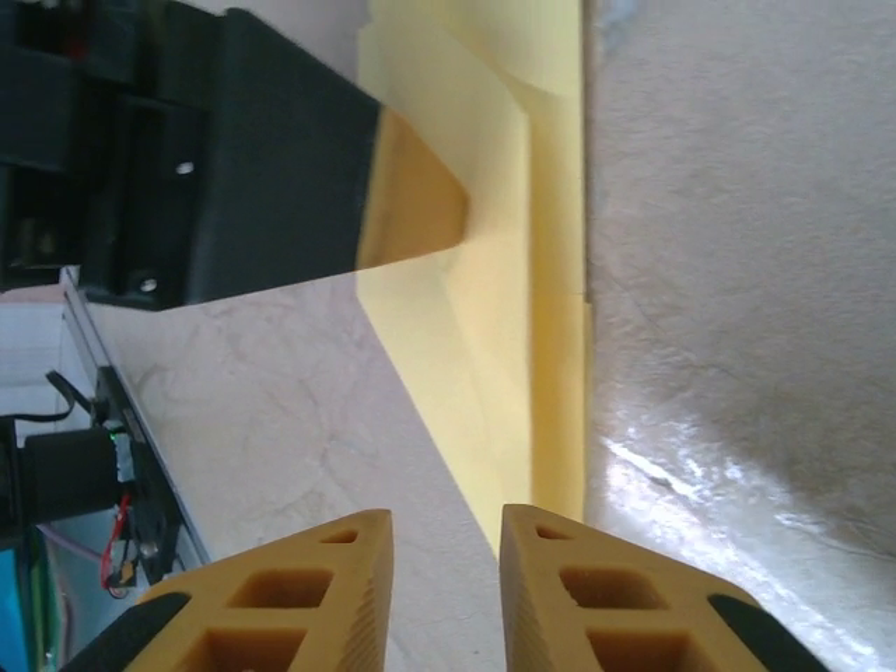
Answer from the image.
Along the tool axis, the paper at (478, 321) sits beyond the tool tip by 3 inches.
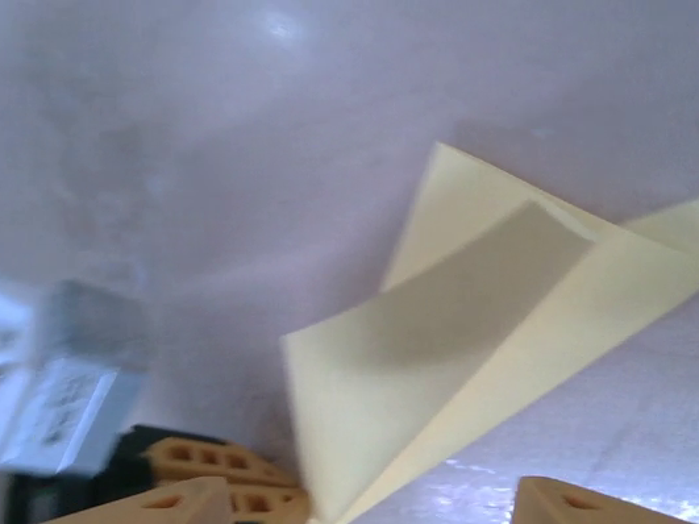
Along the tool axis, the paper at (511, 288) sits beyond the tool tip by 3 inches.
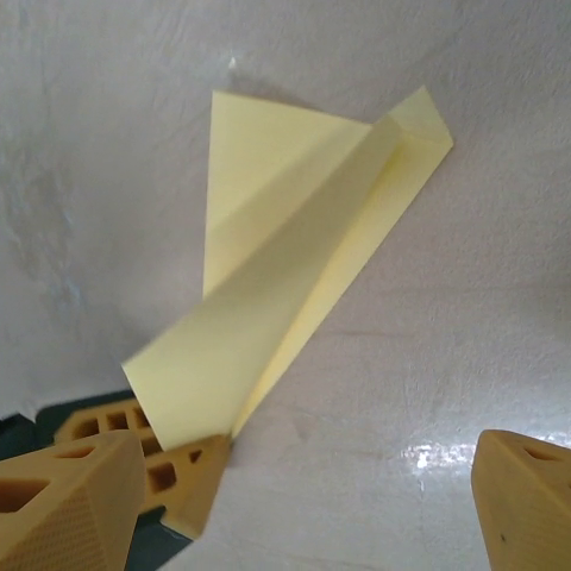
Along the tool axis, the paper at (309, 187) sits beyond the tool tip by 3 inches.
